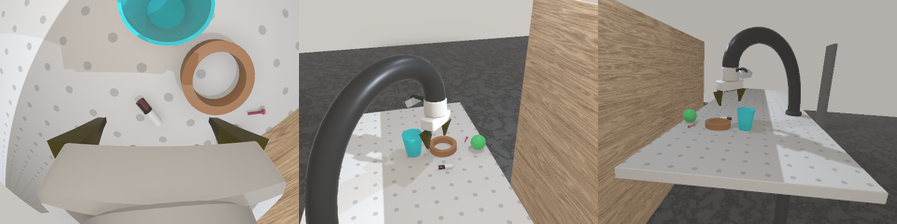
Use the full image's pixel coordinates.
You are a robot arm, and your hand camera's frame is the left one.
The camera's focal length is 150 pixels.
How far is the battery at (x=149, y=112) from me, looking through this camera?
0.227 m
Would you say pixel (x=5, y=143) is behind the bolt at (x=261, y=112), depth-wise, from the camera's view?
Yes
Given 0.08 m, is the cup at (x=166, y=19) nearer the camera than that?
No
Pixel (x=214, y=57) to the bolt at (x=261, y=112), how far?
0.130 m
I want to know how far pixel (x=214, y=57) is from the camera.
0.187 m
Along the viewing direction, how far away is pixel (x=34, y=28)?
0.180 m
